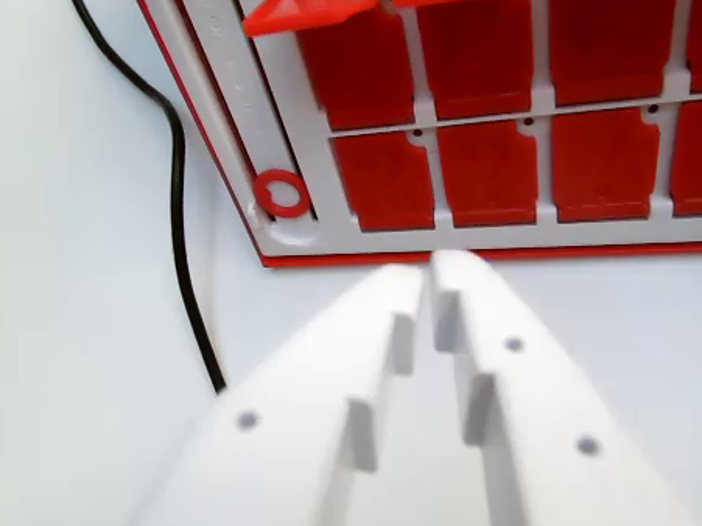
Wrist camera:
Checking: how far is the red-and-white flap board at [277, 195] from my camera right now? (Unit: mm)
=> 181 millimeters.
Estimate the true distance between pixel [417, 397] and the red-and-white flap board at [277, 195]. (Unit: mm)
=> 82 millimeters.
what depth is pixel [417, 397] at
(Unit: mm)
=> 182 millimeters.
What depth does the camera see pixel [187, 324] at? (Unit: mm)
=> 210 millimeters.
